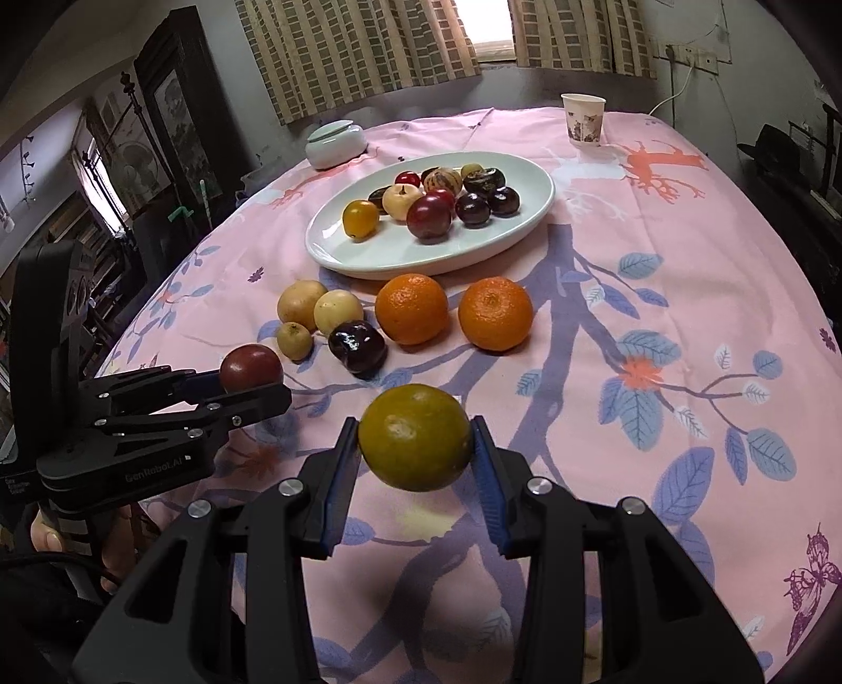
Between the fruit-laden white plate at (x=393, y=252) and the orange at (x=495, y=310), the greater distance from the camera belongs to the fruit-laden white plate.
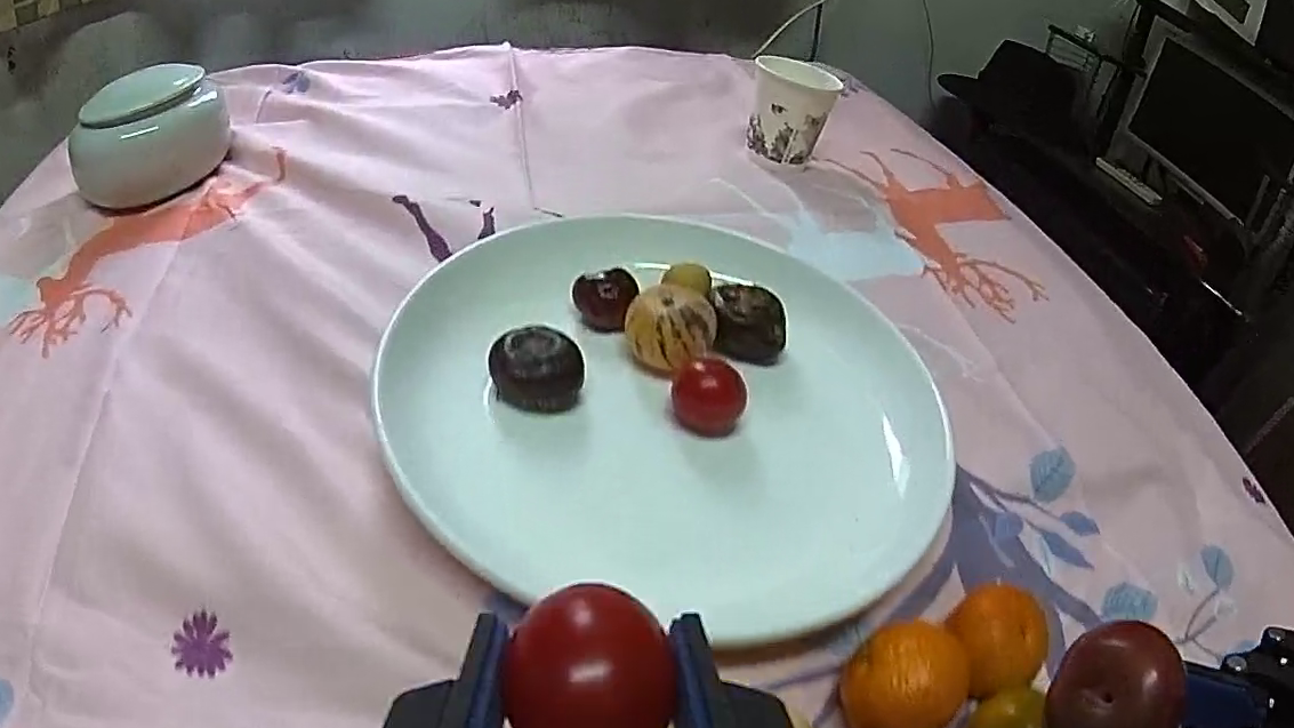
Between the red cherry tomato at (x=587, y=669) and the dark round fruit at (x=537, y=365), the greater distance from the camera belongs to the dark round fruit.
